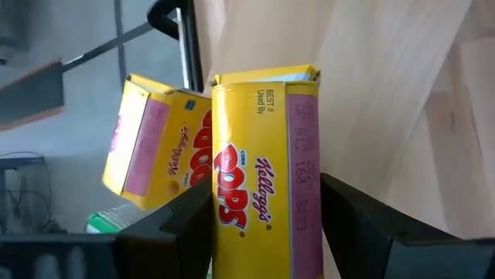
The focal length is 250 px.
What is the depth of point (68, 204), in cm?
208.0
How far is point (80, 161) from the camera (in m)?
2.005
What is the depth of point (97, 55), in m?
1.913
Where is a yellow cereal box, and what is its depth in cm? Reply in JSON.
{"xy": [158, 161], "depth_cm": 13.8}
